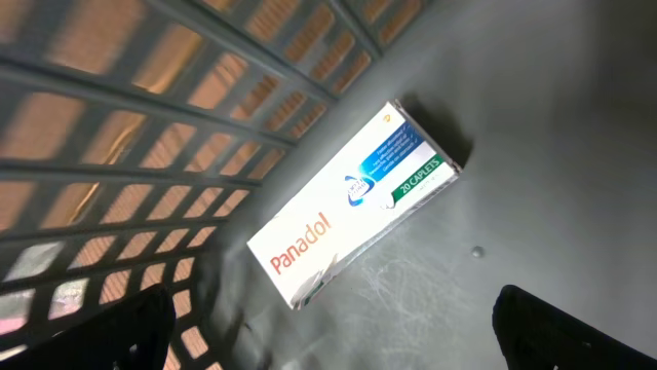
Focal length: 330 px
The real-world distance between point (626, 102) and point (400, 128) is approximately 104 mm.
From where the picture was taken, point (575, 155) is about 162 mm away.
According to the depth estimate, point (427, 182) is 164 mm from the camera.
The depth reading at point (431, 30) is 181 mm.
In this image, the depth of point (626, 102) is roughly 153 mm.
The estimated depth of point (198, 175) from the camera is 167 mm.
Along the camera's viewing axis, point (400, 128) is 169 mm out.
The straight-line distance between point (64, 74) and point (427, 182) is 144 mm.
